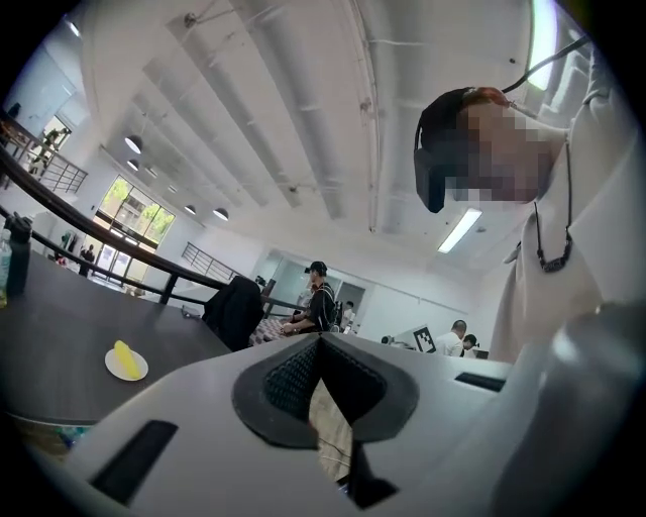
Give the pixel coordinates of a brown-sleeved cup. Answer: Not visible
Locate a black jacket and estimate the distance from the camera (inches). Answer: (237, 309), 39 inches
